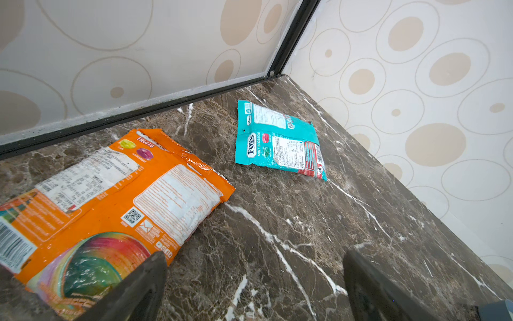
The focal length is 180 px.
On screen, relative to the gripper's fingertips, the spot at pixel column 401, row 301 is lower.
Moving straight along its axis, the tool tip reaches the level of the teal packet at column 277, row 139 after 218 mm.
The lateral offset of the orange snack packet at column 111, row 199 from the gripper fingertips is 116 mm to the left.
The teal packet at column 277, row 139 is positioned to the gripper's right.
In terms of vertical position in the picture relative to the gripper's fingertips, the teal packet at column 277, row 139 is further up.
